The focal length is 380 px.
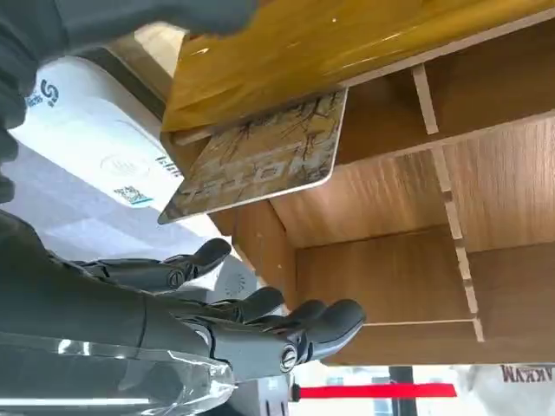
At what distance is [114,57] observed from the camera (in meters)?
0.194

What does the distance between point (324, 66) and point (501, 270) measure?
0.157 m

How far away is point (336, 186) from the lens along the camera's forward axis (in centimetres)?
20.4

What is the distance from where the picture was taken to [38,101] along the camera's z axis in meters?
0.190

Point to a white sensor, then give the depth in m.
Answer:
(85, 161), 0.233 m

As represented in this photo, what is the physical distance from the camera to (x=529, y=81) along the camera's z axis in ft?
0.390

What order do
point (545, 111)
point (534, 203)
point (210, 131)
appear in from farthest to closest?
point (534, 203)
point (210, 131)
point (545, 111)

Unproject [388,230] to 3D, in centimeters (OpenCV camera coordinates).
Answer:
(6.4, 1.3, 21.8)

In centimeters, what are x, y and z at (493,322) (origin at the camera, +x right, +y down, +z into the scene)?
(11.2, 6.0, 19.6)

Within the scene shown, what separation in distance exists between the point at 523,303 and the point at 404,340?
2.48 inches

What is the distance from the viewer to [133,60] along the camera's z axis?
0.657 ft

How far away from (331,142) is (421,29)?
4.4 cm

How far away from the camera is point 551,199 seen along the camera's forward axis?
18.3 cm

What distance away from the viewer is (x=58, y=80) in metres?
0.179

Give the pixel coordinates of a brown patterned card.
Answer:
(263, 158)

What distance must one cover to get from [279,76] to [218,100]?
27mm

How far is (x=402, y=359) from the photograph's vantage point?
0.688ft

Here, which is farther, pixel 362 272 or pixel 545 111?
pixel 362 272

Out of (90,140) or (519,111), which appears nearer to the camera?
(519,111)
